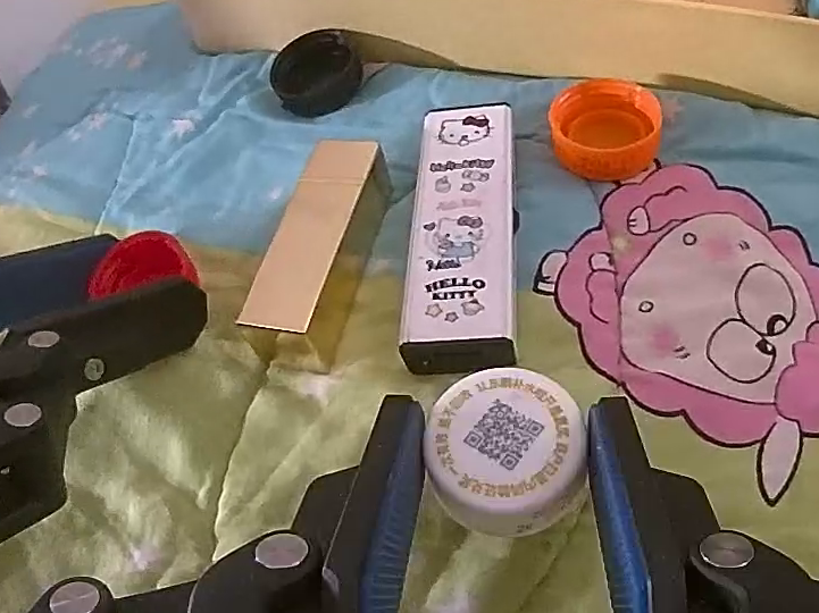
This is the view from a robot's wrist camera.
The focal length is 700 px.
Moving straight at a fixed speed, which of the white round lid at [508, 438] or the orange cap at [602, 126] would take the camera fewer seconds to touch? the white round lid
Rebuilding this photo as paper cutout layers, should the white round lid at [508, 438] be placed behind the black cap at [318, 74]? no
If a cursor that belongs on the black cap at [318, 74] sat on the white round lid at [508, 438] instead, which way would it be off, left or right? right
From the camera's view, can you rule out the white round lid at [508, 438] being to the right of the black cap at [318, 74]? no
